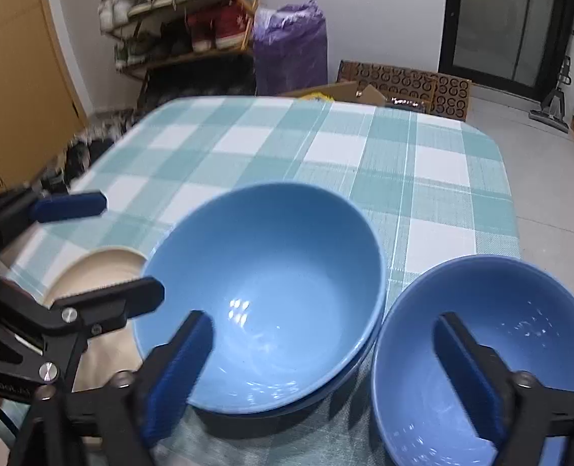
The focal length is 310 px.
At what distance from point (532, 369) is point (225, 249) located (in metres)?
0.277

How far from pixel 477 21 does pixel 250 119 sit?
5.014 feet

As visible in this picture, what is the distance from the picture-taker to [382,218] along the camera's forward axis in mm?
334

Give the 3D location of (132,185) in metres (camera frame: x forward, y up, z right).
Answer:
(0.443, 0.074, -0.246)

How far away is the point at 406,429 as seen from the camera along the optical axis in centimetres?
16.2

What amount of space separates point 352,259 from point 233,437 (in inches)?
6.73

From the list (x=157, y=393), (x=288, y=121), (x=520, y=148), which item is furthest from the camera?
(x=520, y=148)

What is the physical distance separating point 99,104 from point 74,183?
0.905 m

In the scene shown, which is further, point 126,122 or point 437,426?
point 126,122

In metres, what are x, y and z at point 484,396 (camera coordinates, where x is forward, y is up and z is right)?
(0.061, -0.044, 0.051)

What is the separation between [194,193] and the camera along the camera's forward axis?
40.4 centimetres

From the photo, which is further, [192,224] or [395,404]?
[192,224]

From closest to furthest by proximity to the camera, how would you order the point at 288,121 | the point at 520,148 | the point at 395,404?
1. the point at 395,404
2. the point at 288,121
3. the point at 520,148

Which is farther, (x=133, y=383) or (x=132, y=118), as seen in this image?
(x=132, y=118)

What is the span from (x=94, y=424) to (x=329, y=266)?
0.204 metres

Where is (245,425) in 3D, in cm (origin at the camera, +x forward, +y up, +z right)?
(21.3, -15.3, -3.7)

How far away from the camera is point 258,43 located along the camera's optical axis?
78.5 centimetres

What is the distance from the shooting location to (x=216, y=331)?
0.246 metres

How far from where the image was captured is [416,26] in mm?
836

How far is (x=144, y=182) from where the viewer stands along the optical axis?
0.443 meters

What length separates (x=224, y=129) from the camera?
1.667ft

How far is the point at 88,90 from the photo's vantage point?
1.681m

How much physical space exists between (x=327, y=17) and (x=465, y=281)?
3.593 feet
